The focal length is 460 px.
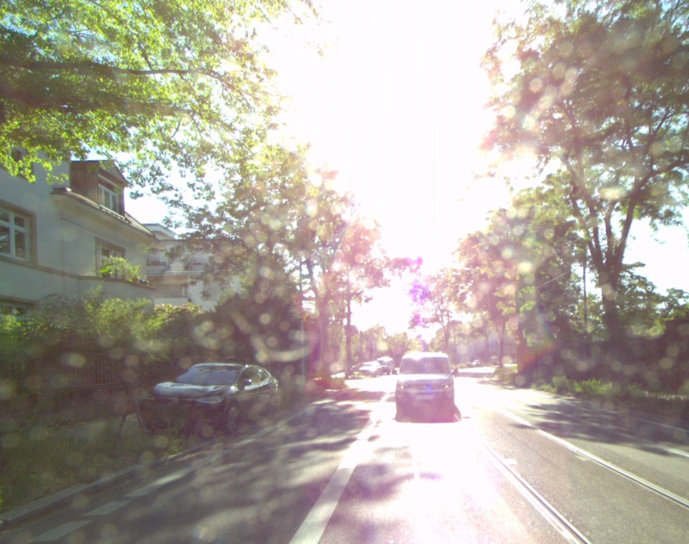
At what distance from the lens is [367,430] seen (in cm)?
1073

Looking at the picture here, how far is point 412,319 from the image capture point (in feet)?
236

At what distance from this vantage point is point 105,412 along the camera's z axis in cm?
1332

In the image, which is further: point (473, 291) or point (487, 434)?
point (473, 291)

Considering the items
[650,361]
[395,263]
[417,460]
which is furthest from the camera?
[395,263]

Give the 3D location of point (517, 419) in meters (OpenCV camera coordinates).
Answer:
(4.59, 3.85, 11.06)

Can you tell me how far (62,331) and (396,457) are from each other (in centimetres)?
906

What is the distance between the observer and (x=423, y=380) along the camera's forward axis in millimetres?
13207

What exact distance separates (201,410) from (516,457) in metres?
6.62

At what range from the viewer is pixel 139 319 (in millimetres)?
20951

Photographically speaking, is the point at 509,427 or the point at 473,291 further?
the point at 473,291

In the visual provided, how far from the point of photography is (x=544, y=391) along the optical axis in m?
20.0

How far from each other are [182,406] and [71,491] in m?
3.80

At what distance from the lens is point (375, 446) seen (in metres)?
8.63

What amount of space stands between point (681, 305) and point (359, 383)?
6574 cm

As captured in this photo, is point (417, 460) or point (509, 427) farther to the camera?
point (509, 427)

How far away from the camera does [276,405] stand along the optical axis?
44.0 ft

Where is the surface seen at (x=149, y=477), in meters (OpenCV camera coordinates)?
(-2.98, 3.22, 7.30)

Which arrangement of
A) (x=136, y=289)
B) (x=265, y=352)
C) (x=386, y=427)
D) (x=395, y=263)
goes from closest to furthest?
(x=386, y=427), (x=136, y=289), (x=265, y=352), (x=395, y=263)

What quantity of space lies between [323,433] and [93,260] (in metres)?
15.7

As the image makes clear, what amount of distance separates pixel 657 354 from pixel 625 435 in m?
10.5

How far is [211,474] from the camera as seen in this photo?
7.31 metres

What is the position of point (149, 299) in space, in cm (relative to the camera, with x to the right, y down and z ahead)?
(-882, 149, 2355)
